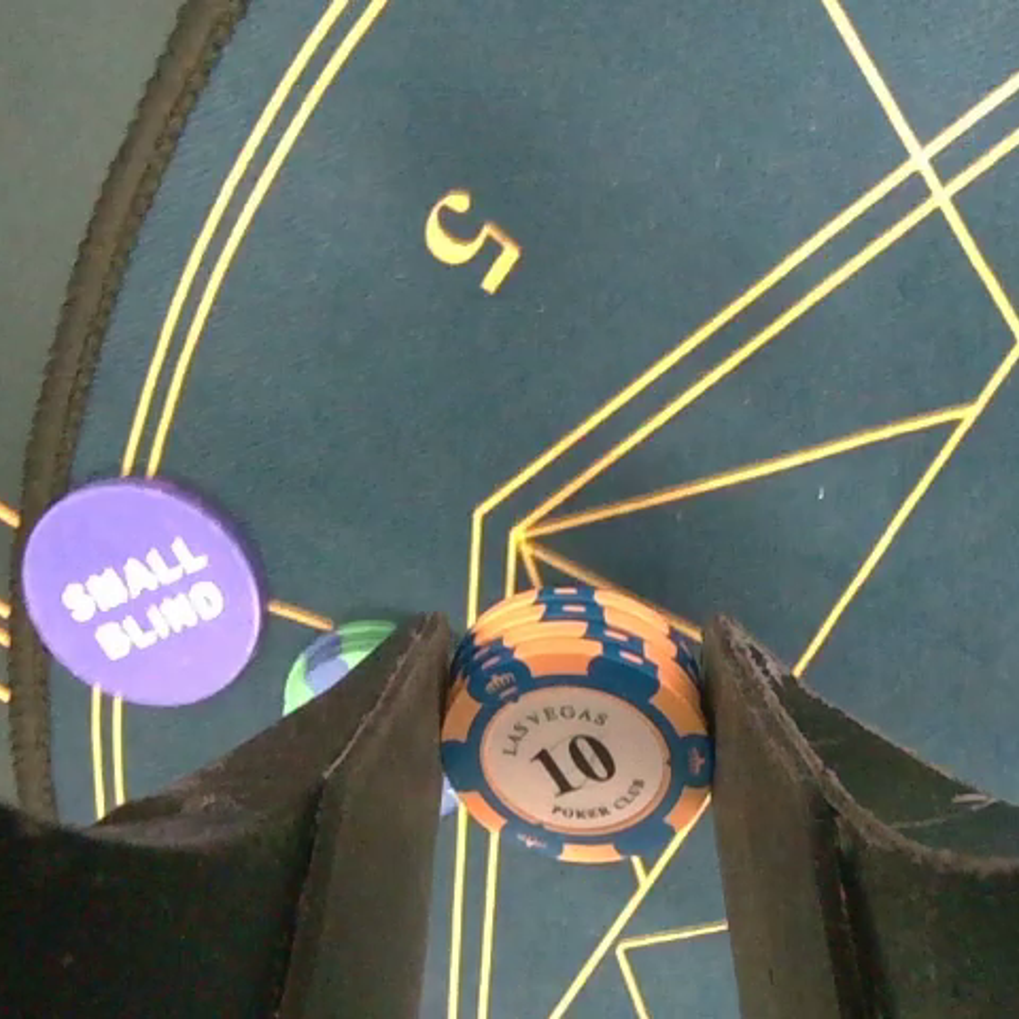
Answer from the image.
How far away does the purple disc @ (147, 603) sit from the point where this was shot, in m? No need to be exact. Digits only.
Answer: 0.18
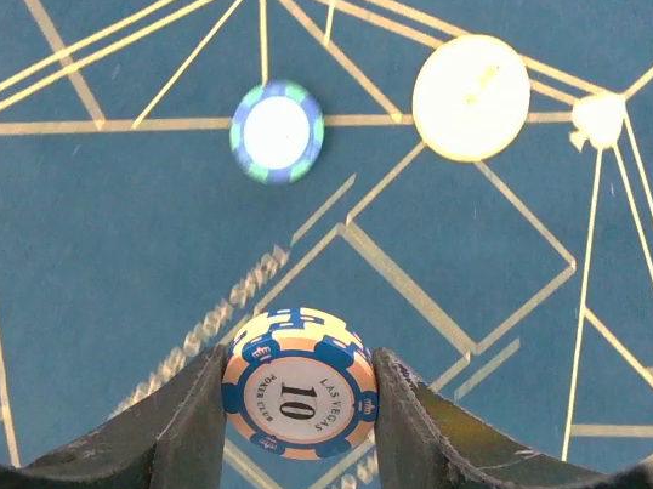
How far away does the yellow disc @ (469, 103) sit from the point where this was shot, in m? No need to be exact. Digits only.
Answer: 0.22
